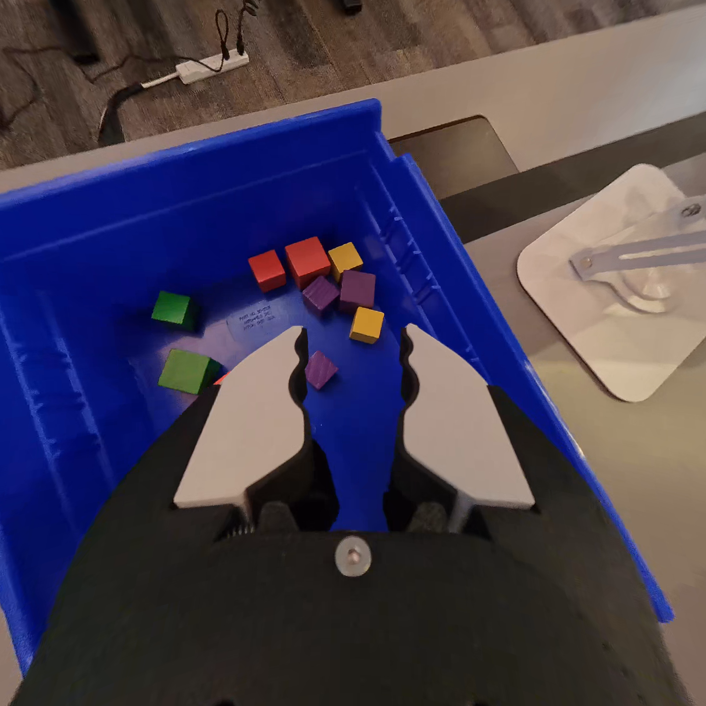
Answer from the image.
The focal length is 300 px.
how far away is the spot at column 141, row 167 from the camera in this shot
Use inches. No need to be exact. Answer: 5 inches
Need the camera-distance difference: the spot at column 680, row 501 minus the spot at column 232, row 214. Use inches. No need to be exact. Answer: 3 inches
Pick the nearer of the spot at column 483, row 45 and the spot at column 76, row 110. Answer: the spot at column 76, row 110
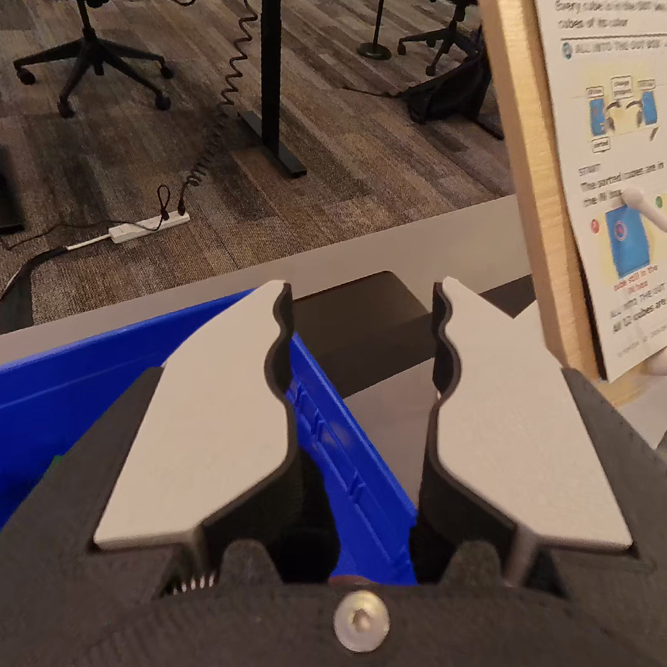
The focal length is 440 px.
how far away is the spot at column 145, row 291 from the camera in this shot
Use inches. No need to be exact. Answer: 55 inches
Need the camera-distance difference: the spot at column 201, row 125 minus the spot at column 623, row 83. Use inches. No need to be exact. Answer: 74 inches
Pick the nearer of the spot at column 146, row 158 and the spot at column 319, row 256. Answer: the spot at column 319, row 256
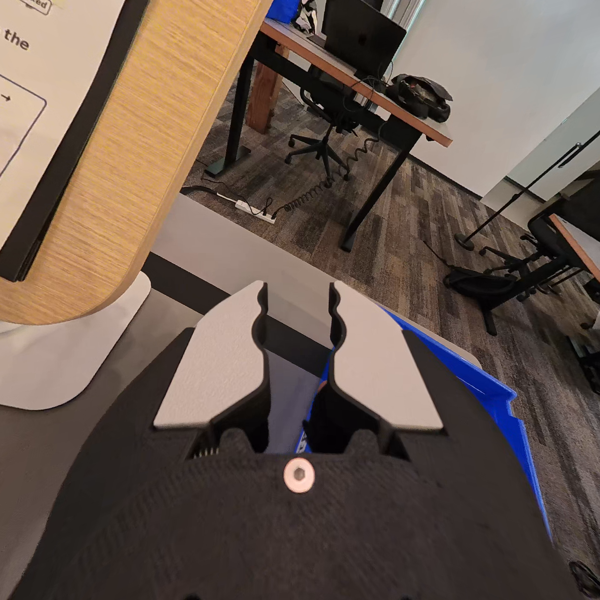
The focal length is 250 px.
how far away is the spot at column 524, row 387 from the camera in this shot
Use inches. No need to be exact. Answer: 66 inches
Pick the nearer of the spot at column 534, row 33 and the spot at column 237, row 304. Answer: the spot at column 237, row 304
